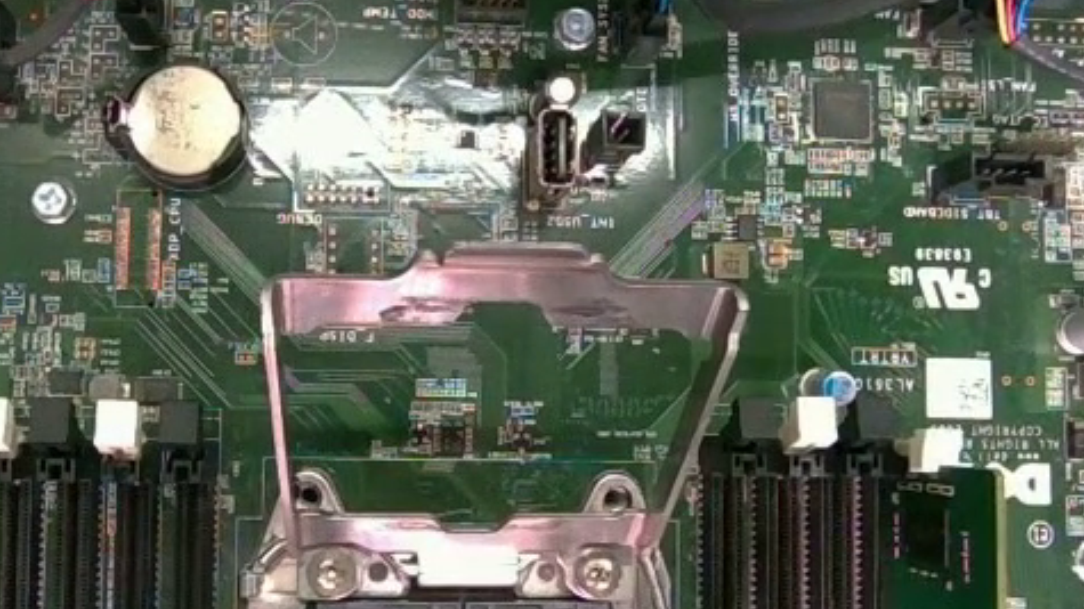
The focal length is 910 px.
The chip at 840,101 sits 172 millimetres from the camera.
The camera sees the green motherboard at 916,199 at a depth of 172 millimetres.
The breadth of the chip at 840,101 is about 12 millimetres.
